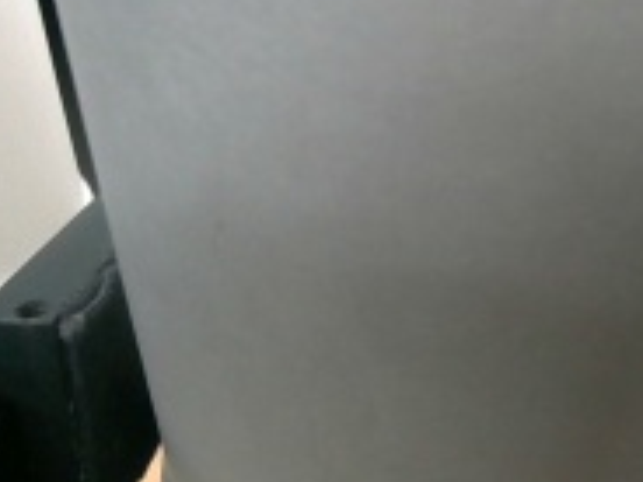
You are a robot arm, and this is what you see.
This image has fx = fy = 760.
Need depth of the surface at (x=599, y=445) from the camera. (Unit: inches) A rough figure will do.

Approximately 2 inches.

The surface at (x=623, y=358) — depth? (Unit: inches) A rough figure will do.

Roughly 2 inches.

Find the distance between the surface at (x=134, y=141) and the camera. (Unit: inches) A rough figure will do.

Somewhere near 2 inches.

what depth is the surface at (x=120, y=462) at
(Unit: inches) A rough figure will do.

About 3 inches.

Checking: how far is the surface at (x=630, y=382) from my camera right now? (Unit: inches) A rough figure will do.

Around 2 inches.

